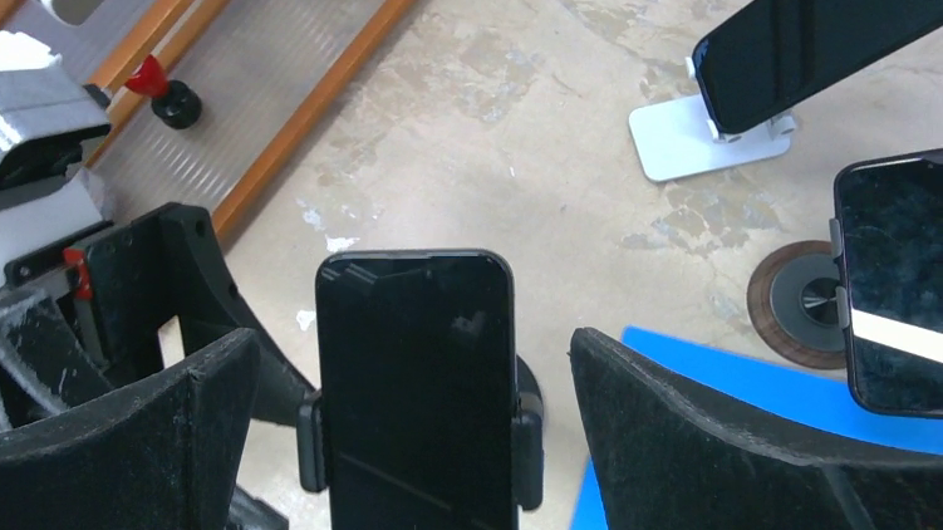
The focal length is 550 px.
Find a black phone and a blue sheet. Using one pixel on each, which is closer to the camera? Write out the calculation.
Black phone: pixel (889, 191), depth ~ 31.4 cm
Blue sheet: pixel (808, 398), depth ~ 37.4 cm
Depths: 31.4 < 37.4
Closer: black phone
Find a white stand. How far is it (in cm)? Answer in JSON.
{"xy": [682, 145], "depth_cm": 42.9}
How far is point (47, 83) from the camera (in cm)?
16.7
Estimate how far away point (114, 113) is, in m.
0.529
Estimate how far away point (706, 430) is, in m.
0.080
